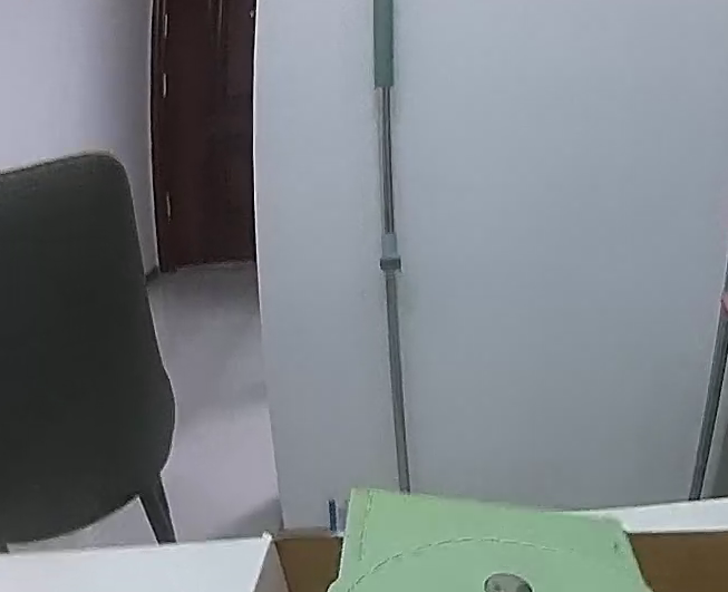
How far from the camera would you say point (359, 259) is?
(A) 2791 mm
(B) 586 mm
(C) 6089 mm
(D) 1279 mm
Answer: D
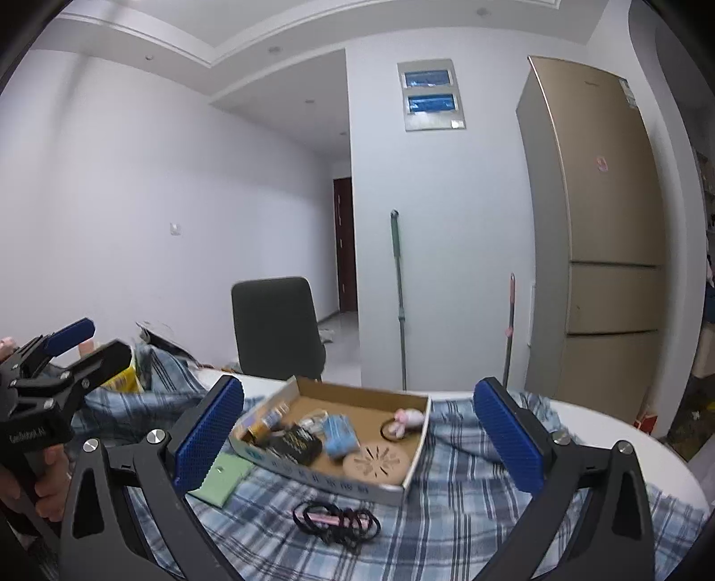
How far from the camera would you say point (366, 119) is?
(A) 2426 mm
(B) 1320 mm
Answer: B
